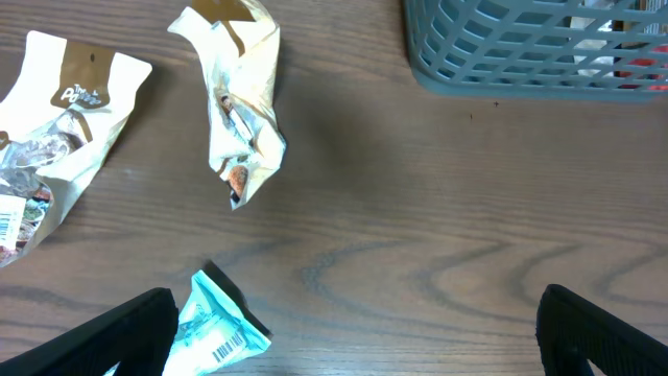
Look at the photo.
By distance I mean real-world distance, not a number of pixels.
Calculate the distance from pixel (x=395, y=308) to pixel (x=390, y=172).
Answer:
Roughly 13.4 cm.
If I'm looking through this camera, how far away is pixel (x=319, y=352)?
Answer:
Roughly 29.9 cm.
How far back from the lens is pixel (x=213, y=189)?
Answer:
Roughly 32.7 cm.
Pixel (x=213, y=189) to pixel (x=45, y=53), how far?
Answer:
Roughly 21.4 cm.
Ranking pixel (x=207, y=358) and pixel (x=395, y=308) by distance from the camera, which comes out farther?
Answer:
Pixel (x=395, y=308).
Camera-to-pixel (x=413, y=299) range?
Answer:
Roughly 32.1 cm.
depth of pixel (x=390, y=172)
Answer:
Roughly 35.3 cm.
